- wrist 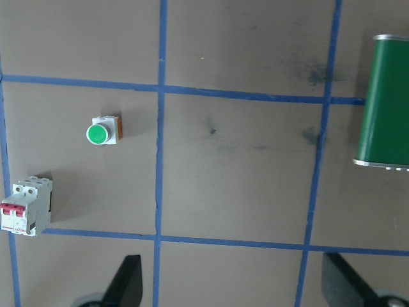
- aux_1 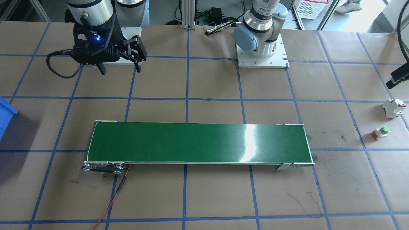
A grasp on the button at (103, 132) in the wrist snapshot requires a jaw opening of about 3 centimeters.
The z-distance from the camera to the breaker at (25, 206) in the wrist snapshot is 40 centimeters.
